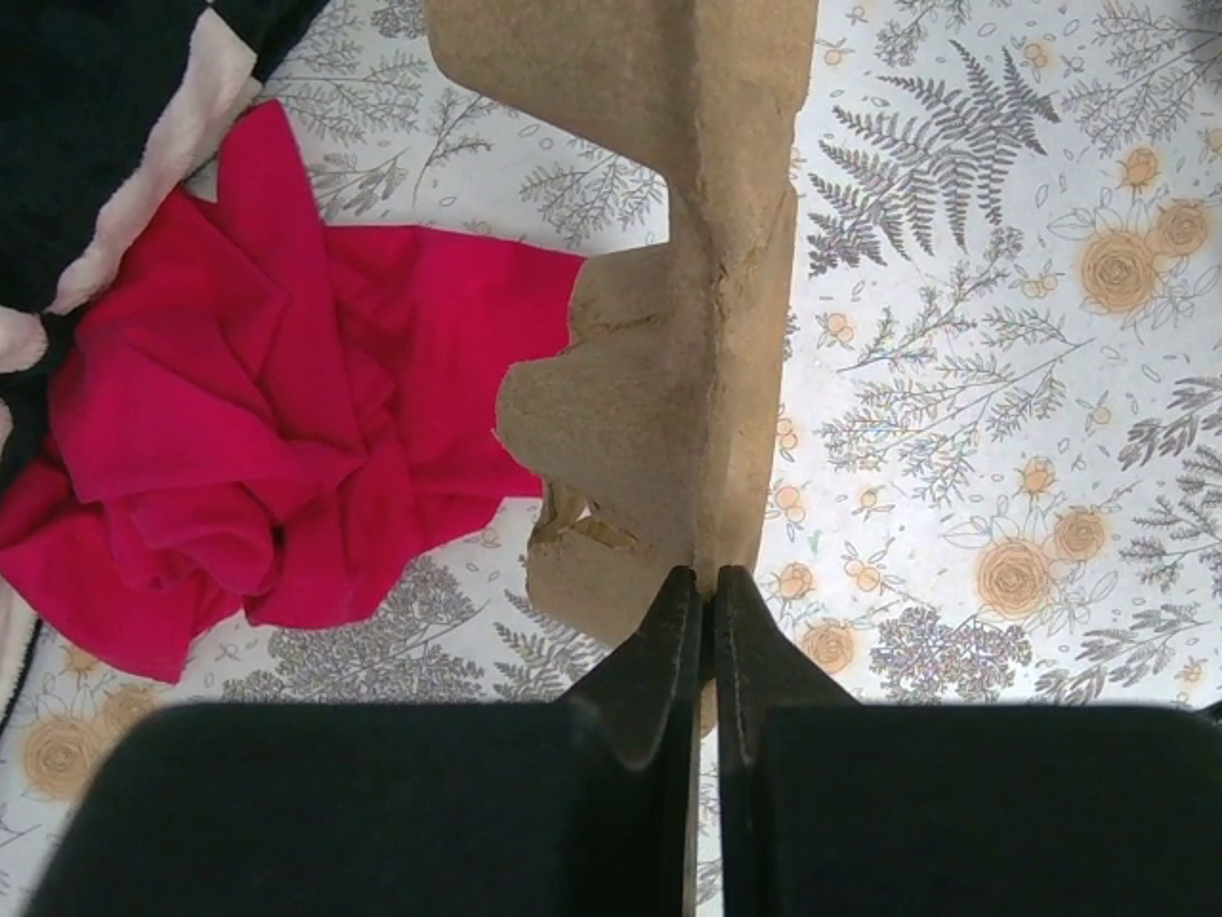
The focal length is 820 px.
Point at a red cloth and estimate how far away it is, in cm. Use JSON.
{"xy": [270, 457], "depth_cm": 33.8}
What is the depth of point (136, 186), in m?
0.349
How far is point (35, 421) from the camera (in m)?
0.359
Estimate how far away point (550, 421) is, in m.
0.161
